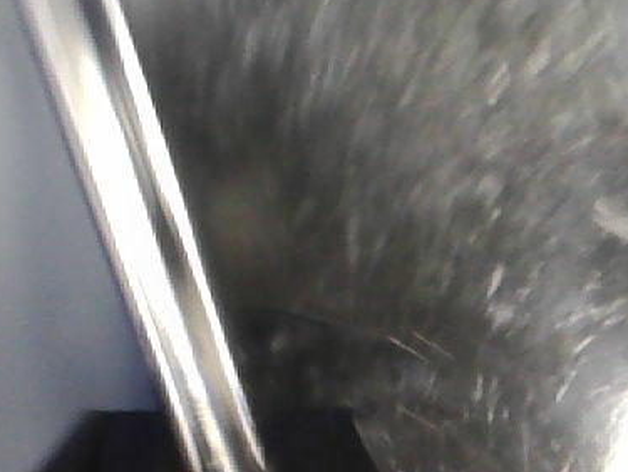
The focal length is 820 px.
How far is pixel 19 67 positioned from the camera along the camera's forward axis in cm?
22.0

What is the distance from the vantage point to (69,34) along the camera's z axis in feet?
0.527

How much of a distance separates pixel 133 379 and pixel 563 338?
3.63 inches

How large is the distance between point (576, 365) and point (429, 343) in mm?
26

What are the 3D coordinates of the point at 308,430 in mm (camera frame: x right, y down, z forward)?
(-1, 23, 101)

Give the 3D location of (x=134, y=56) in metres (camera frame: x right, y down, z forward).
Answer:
(-0.035, -0.036, 0.161)

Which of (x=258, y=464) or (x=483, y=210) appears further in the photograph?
(x=483, y=210)

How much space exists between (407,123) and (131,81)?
0.181ft

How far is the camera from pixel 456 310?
0.156 meters

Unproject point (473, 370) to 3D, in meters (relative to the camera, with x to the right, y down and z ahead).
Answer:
(0.028, 0.024, 0.152)

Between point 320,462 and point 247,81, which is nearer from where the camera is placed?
point 320,462

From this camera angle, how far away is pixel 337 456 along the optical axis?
97 millimetres

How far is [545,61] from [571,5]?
14mm

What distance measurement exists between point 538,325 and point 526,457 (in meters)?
0.024

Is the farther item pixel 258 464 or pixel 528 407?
pixel 528 407

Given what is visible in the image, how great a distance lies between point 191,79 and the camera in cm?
16.1

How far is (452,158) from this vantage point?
6.52 inches

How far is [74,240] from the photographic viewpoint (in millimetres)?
201

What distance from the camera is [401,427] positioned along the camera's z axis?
0.146 metres

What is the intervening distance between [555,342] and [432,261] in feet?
0.083

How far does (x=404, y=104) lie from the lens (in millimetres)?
168
